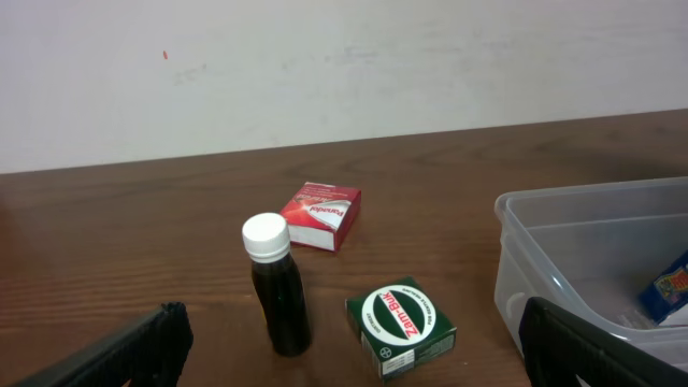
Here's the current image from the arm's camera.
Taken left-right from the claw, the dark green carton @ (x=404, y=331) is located 4.2 cm to the right.
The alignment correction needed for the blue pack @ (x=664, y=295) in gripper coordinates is 23.9 cm to the right and 11.0 cm down.
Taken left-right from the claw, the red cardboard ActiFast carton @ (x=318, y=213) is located 3.0 cm to the left.
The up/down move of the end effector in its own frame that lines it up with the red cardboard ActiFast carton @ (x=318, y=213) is 11.0 cm down.
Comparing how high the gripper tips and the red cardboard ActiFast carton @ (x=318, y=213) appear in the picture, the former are lower.
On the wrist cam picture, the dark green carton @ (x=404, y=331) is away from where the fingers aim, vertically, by 12.7 cm down.
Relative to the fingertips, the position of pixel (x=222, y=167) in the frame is higher.
